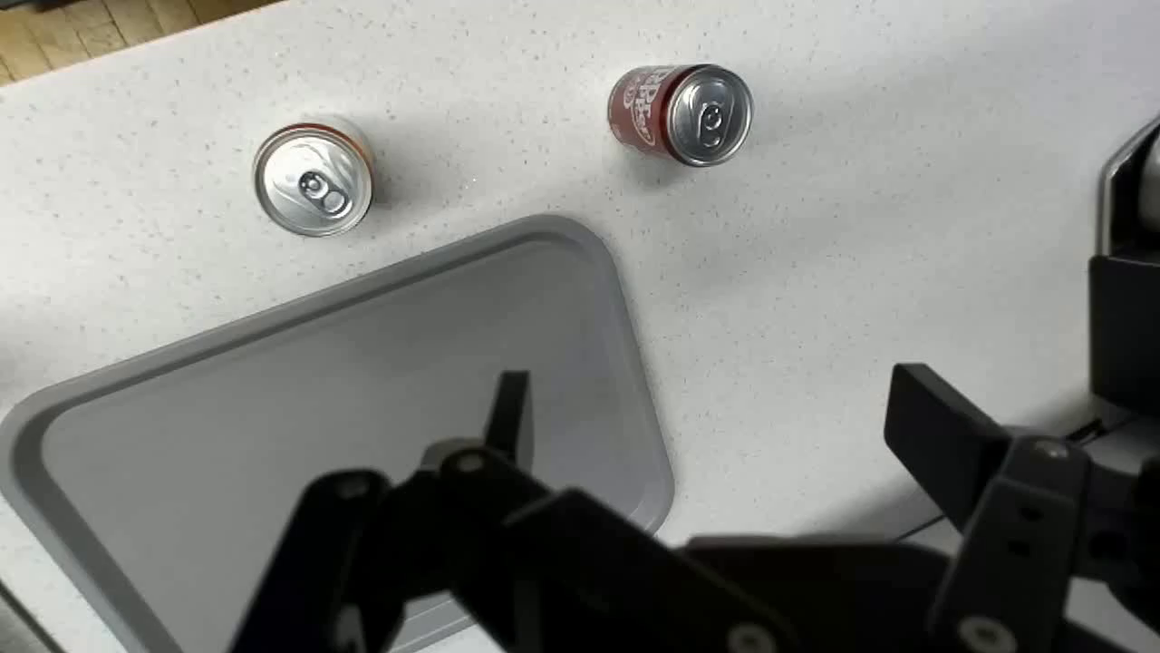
> What distance separates the grey tray at 167,452 from the camera? Tell me briefly.
Somewhere near 0.441 metres.
> What distance separates the can at 678,105 from the camera? Tell me briefly.
Somewhere near 0.367 metres.
> Please work out how wide the can at 678,105 is. Tell me briefly.
Just about 0.052 metres.
